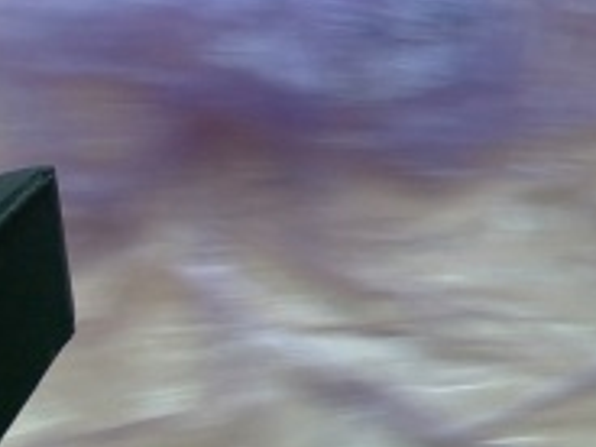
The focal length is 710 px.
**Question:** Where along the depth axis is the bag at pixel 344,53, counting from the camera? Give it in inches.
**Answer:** Roughly 8.2in.

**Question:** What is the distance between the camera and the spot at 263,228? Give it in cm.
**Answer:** I'd say 18.4cm.

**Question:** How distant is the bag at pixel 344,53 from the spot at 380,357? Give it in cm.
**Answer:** My estimate is 9.3cm.

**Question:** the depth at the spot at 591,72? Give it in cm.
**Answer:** It's 20.0cm away.

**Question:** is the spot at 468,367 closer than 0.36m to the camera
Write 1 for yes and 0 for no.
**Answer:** 1

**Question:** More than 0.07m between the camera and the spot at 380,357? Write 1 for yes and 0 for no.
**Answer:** 1

